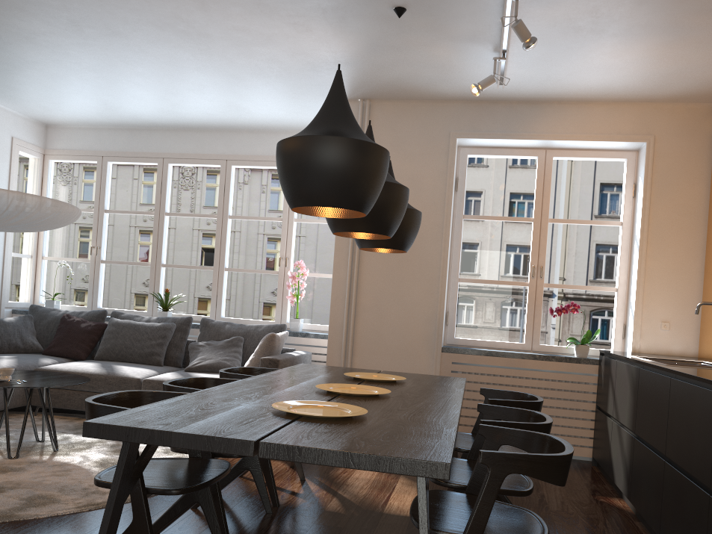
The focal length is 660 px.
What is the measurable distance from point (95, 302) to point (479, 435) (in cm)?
510

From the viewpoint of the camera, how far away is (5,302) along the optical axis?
21.7 ft

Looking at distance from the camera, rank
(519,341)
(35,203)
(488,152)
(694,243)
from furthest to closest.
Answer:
1. (519,341)
2. (488,152)
3. (694,243)
4. (35,203)

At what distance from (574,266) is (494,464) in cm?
5176

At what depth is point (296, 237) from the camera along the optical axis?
204 feet

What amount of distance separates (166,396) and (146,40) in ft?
9.43

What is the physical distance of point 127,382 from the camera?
5.13 meters

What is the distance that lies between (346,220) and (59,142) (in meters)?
5.32

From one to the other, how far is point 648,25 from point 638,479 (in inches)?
100

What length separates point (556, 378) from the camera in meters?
5.10

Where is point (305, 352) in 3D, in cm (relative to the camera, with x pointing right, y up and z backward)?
(-45, -76, -582)

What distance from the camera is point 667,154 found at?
5.09 metres

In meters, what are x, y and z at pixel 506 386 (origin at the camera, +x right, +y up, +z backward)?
(1.18, -0.94, -5.16)

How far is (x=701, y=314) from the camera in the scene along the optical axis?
4.94 m

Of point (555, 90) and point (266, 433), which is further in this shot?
point (555, 90)

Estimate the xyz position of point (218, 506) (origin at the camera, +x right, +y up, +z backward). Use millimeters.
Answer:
(-587, -1023, -2756)

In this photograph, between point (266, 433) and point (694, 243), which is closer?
point (266, 433)

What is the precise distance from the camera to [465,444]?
3383mm

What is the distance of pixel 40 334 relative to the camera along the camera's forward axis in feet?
20.2

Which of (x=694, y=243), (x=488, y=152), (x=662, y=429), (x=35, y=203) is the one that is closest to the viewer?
(x=662, y=429)

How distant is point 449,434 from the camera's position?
2159 millimetres

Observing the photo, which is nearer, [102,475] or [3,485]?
[102,475]

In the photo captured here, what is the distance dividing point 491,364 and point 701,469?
257 centimetres
